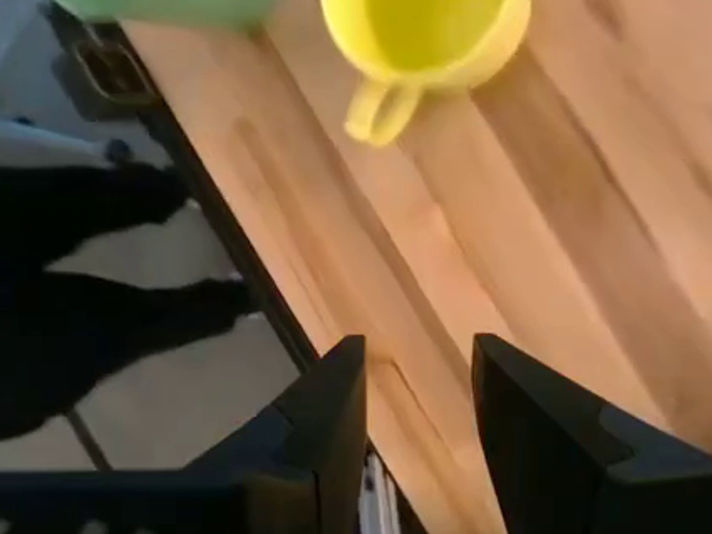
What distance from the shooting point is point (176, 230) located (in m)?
1.53

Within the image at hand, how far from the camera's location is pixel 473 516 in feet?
1.15

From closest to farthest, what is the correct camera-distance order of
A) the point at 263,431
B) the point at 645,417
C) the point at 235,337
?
the point at 263,431
the point at 645,417
the point at 235,337

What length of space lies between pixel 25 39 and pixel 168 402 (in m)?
1.15

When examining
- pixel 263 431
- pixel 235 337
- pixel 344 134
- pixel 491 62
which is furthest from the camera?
pixel 235 337

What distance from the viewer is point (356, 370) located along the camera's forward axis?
0.09 metres

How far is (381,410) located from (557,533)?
30.6 cm

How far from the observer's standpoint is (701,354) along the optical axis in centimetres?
28.1

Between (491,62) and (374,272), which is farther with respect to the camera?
(374,272)

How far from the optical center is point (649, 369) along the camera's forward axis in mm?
292

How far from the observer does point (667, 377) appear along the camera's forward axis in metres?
0.29

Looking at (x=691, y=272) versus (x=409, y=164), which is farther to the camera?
(x=409, y=164)

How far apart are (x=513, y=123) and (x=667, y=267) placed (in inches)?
4.47

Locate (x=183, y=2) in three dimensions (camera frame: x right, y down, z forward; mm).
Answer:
(-87, -133, 276)

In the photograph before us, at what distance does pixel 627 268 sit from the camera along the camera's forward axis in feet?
0.95

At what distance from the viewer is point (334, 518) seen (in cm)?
6.9

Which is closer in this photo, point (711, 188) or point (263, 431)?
point (263, 431)

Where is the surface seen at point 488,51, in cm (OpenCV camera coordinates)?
(5.8, -9.4, 23.5)

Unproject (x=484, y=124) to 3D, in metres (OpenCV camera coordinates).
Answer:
(0.075, -0.082, 0.312)

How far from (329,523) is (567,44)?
0.29 meters

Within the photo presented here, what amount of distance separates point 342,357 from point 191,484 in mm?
58

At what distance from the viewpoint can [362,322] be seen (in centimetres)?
36.4

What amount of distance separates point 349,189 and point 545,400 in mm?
289
